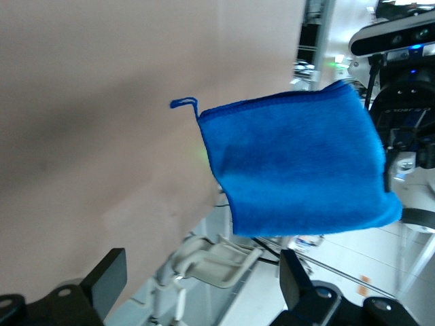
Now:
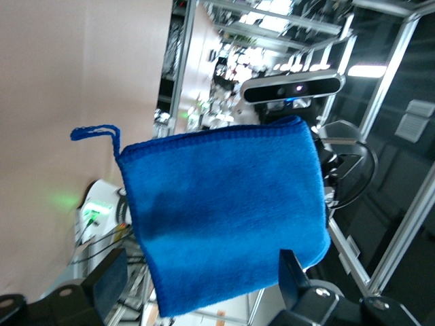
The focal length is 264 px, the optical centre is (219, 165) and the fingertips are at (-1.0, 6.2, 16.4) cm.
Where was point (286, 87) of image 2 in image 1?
[404, 33]
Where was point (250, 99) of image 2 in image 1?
[358, 52]
